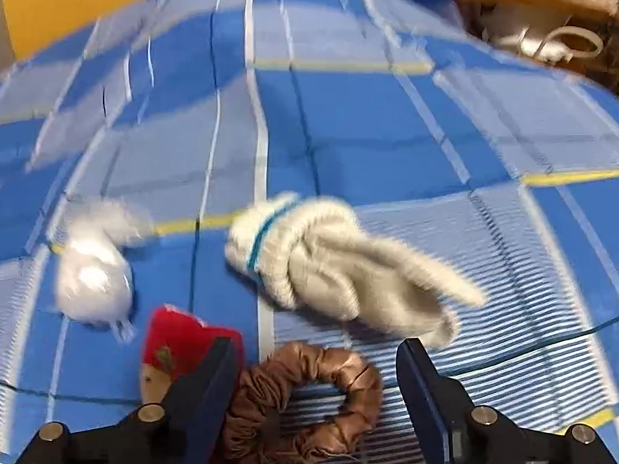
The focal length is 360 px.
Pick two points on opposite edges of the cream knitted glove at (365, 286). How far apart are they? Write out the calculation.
True size ≈ 11.4 cm
Edge pixels: (244, 211), (452, 340)
Size in the image = √((452 − 244)² + (340 − 211)²) = 245 px
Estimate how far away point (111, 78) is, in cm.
37.0
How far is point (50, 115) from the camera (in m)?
0.402
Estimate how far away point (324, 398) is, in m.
0.150
